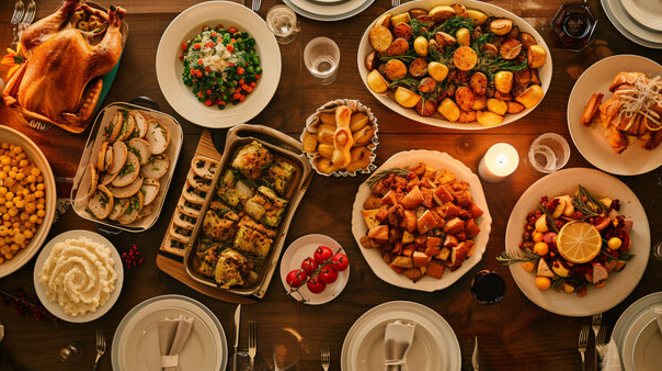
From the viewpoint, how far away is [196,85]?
2693 millimetres

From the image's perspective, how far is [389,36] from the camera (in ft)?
8.26

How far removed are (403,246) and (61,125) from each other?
6.92 feet

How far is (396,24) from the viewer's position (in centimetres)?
257

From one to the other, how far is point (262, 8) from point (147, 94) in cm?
90

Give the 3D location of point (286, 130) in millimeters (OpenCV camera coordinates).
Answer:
(-272, -340, 2764)

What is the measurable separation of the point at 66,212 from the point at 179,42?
1242 mm

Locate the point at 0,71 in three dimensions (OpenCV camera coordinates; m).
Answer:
(-2.08, -0.71, 2.82)

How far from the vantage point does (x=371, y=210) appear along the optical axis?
2.58 m

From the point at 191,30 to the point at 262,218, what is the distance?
4.02ft

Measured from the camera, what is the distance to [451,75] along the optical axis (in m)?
2.53

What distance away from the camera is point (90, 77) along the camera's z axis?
2.60 m

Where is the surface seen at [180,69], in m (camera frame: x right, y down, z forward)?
(-0.92, -0.71, 2.75)

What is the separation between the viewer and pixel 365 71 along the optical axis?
2593 mm

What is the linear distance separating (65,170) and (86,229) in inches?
15.7

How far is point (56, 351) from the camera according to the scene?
106 inches

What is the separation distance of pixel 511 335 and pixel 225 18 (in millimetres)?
2555

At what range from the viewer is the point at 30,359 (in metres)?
2.70
